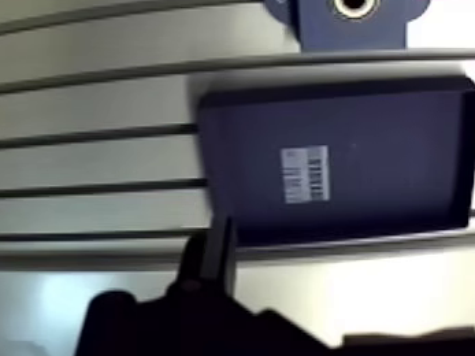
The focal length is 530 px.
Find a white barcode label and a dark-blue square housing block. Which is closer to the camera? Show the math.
White barcode label: at (304, 174), depth ≈ 42.1 cm
Dark-blue square housing block: at (311, 23), depth ≈ 34.2 cm
Compare the depths: 34.2 < 42.1
Closer: dark-blue square housing block
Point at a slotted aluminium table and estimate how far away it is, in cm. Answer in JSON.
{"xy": [36, 81], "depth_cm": 39.2}
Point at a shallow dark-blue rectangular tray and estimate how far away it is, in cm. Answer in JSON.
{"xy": [412, 163], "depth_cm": 41.7}
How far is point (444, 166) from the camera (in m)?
0.42
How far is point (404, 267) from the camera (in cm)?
46.8
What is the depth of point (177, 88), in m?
0.39
